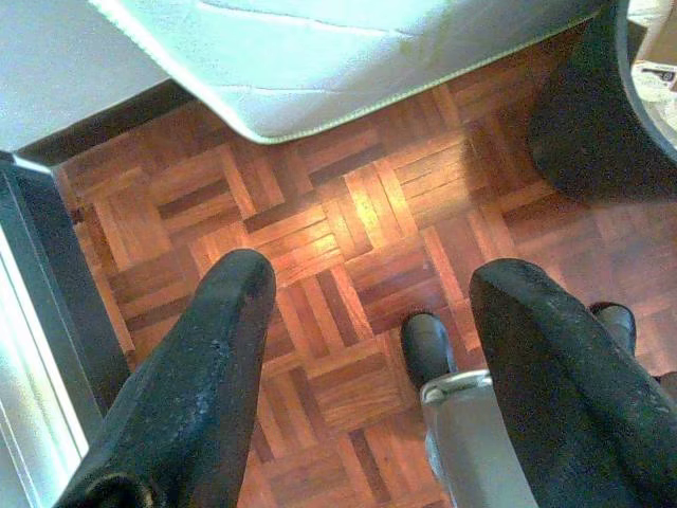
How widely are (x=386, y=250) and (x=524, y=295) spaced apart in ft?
1.959

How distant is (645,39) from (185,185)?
2.084 feet

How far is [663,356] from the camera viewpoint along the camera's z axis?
64.6cm

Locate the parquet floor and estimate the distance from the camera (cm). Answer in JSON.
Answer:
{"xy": [360, 242], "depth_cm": 67.8}

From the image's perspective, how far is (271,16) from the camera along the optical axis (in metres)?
0.335

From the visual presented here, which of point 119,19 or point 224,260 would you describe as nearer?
point 224,260

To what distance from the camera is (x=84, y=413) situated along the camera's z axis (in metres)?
0.627

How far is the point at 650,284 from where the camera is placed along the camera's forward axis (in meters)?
0.646

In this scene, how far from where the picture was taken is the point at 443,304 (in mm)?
669

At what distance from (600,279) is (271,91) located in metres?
0.554

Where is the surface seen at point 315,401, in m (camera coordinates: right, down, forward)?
(-0.036, 0.239, 0.685)

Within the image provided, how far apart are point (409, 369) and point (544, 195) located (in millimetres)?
337

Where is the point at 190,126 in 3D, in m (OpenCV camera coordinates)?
(-0.239, -0.204, 0.698)

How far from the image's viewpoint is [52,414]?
622 mm

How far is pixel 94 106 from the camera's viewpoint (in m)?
0.599

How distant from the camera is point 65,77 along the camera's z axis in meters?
0.522

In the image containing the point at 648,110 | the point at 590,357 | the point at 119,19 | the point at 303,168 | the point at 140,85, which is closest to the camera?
the point at 590,357

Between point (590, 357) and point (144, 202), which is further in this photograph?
point (144, 202)
